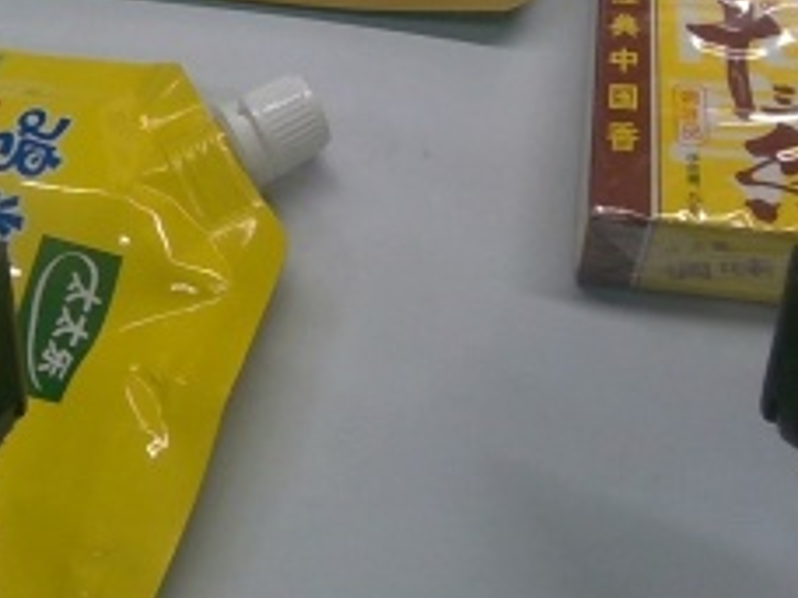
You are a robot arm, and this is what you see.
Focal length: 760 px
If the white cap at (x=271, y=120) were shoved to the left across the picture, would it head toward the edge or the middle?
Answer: The edge
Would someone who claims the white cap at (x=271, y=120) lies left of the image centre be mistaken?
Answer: No
